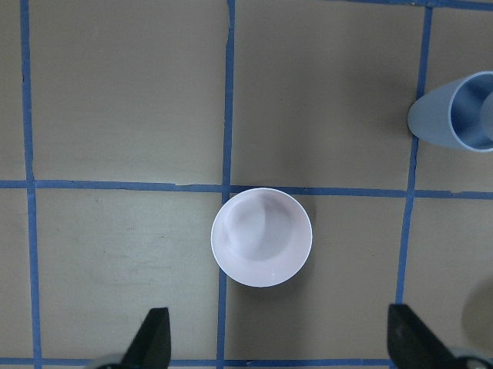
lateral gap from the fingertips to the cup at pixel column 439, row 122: 18.4 cm to the right
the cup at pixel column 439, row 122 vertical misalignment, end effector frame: 9.9 cm up
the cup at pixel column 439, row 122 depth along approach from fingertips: 22.4 cm
